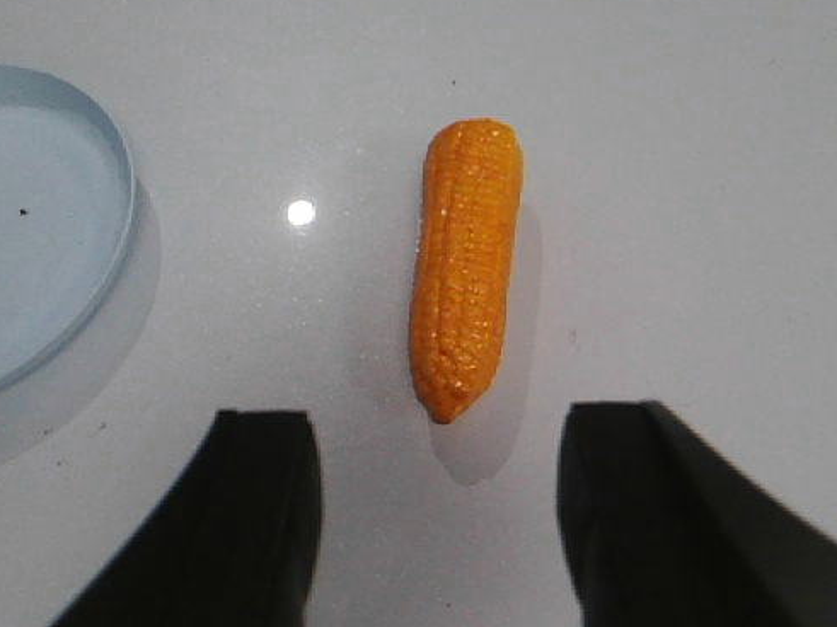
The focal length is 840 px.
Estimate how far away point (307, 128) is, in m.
0.422
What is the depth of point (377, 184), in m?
0.404
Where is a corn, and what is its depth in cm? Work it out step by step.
Pixel: (474, 157)
Edge pixels: (448, 422), (478, 120)
Size in the image = sqrt((478 - 448)^2 + (422 - 120)^2) = 303 px
Actual size ≈ 13.1 cm
Distance from the camera = focal length * actual size / size in the image = 840 * 13.1 / 303 = 36.3 cm
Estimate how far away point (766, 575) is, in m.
0.077
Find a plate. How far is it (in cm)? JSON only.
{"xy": [9, 183], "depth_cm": 41.1}
